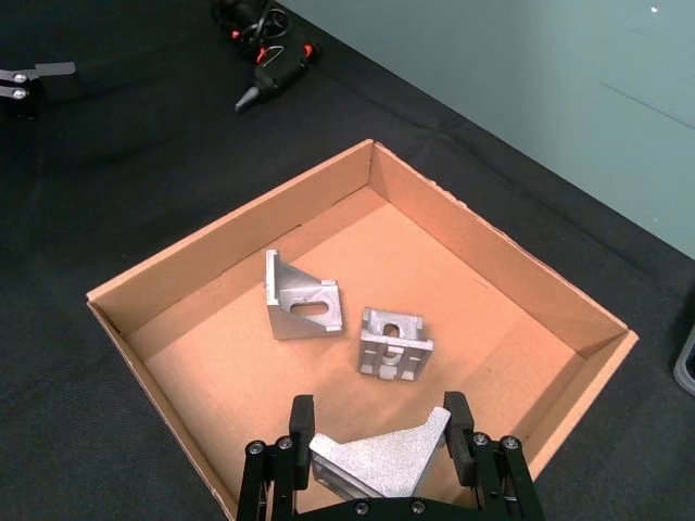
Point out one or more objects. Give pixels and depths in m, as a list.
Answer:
- silver angle iron (380, 459): 0.133 m
- box (223, 232): 0.250 m

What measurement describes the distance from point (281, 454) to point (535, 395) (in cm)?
16.9

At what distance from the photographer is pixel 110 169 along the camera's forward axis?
0.318 metres

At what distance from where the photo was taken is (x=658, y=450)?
228 millimetres

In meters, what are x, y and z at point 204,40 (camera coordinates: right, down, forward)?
(-0.144, -0.225, 0.431)

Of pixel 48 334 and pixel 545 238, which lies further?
pixel 545 238

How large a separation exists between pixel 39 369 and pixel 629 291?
0.366 meters

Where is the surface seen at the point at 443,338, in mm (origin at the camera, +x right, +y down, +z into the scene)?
(58, 46, 258)

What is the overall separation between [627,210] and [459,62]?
1.102 feet

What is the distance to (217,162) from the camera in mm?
333

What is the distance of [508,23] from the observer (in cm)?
58.5

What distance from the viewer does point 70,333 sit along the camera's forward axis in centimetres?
24.1

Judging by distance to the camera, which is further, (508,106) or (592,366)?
(508,106)

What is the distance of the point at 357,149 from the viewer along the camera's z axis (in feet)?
0.960

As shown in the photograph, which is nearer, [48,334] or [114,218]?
[48,334]

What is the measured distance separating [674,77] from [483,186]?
1.086 feet

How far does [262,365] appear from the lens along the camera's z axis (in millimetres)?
238

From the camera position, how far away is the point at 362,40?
81.3cm
